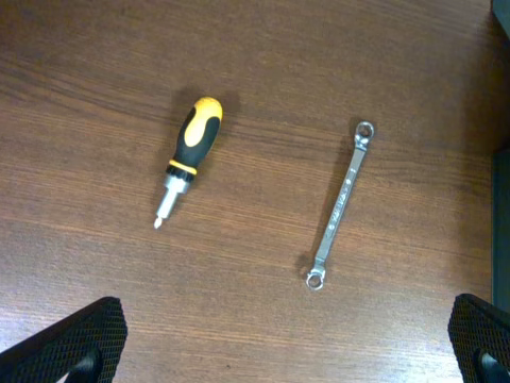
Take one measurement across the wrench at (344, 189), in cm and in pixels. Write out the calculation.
Real size ≈ 17.0 cm
Edges: (311, 290), (368, 122)
Apparent size = sqrt((368 - 311)^2 + (290 - 122)^2) = 177 px
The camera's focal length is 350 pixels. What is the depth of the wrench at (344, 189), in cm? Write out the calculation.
Distance = focal length * real size / apparent size = 350 * 17.0 / 177 = 33.6 cm
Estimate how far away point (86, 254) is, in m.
0.291
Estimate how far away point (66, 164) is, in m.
0.296
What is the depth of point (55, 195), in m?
0.292
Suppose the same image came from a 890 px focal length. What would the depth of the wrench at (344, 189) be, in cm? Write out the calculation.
Distance = focal length * real size / apparent size = 890 * 17.0 / 177 = 85.5 cm
